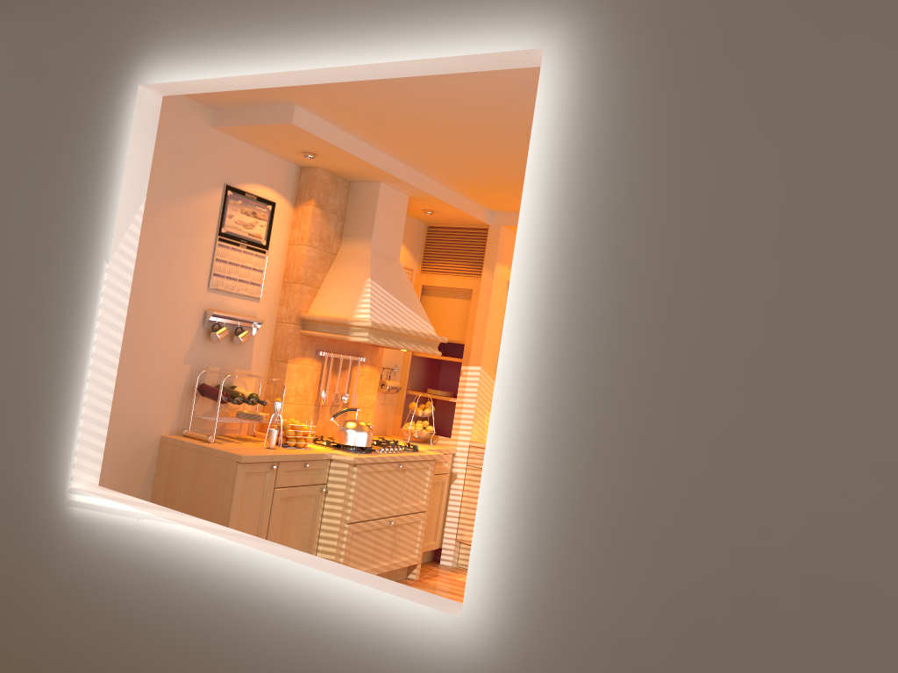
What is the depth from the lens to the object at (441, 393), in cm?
618.8
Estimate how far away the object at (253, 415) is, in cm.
460.4
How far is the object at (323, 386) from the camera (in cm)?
508.0
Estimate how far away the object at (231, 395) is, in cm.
446.1
